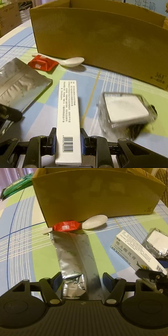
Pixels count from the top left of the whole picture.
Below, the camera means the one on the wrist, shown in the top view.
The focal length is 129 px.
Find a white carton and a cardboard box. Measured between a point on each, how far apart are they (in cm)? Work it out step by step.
White carton: pixel (68, 117), depth ≈ 13.1 cm
Cardboard box: pixel (105, 41), depth ≈ 22.1 cm
Gap in the image plane ≈ 14.8 cm
Depth gap = 22.1 - 13.1 = 9.0 cm
Straight-line distance = sqrt(gap in the image plane^2 + depth gap^2) = sqrt(14.8^2 + 9.0^2) = 17.3 cm
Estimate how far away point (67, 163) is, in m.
0.101
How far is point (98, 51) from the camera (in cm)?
24.5
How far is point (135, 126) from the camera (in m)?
0.153
